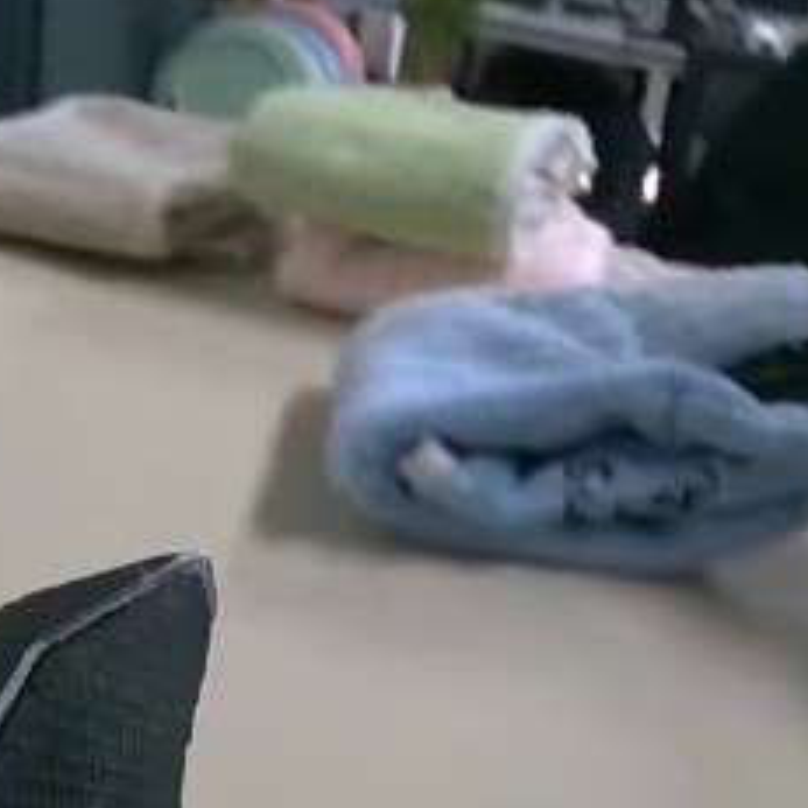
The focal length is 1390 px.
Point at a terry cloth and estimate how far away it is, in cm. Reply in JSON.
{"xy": [348, 274], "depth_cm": 55.8}
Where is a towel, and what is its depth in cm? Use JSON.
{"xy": [557, 424], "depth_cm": 38.6}
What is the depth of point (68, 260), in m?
0.56
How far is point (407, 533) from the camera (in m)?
0.39
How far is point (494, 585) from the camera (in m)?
0.37
